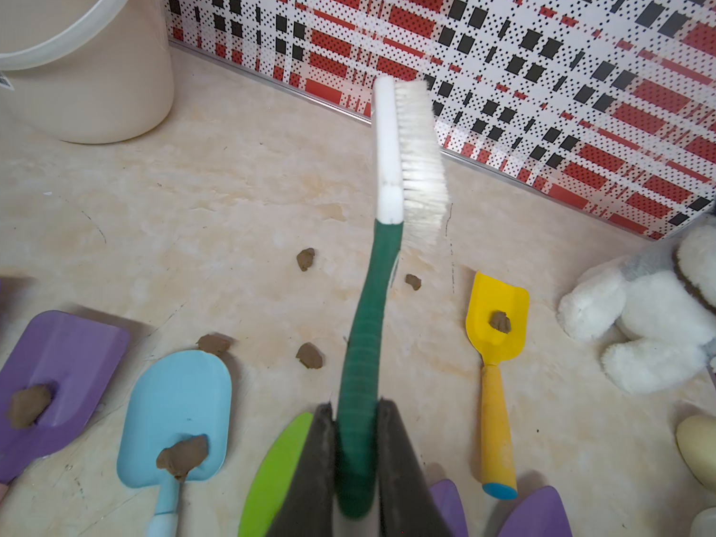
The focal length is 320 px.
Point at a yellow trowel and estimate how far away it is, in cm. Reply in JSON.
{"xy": [500, 302], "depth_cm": 36.6}
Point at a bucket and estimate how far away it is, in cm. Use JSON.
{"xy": [60, 33], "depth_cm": 25.8}
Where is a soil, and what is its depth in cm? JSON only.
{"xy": [177, 458], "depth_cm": 22.0}
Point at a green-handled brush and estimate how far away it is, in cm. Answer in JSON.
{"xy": [412, 208], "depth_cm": 12.4}
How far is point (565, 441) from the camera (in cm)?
30.8
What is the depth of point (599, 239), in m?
0.504
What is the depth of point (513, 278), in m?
0.414
